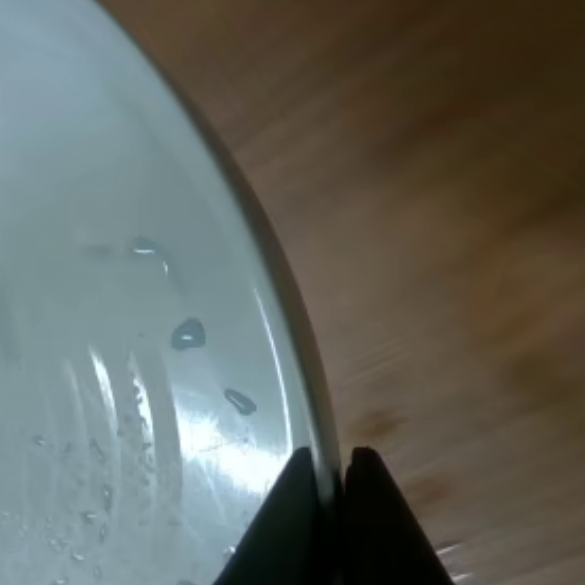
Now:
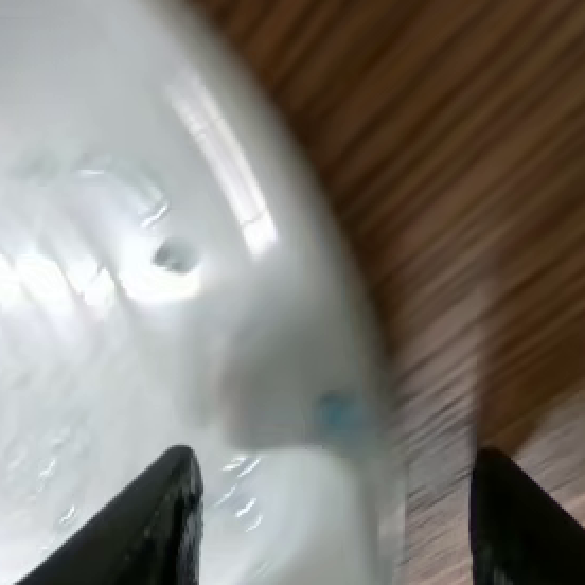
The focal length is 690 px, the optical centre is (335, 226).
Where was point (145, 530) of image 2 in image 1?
on the gripper
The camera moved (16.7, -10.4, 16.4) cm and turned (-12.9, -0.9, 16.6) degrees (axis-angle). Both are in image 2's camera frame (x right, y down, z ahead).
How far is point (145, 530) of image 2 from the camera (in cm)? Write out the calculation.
Same point in image 1: it moves with the camera, so can't triangulate
Depth ≈ 7.0 cm
